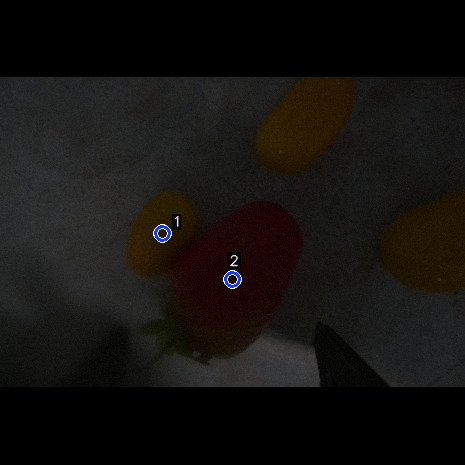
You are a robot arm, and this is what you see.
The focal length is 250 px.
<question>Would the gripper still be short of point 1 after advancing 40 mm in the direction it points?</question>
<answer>no</answer>
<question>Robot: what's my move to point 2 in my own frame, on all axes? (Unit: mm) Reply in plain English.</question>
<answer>To get to point 2: 5 mm right, 29 mm up and 0 mm forward.</answer>
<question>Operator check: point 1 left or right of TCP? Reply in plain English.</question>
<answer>Left, I think.</answer>
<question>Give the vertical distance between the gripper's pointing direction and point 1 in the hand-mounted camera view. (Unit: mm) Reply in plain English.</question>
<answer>Jog 35 mm up.</answer>
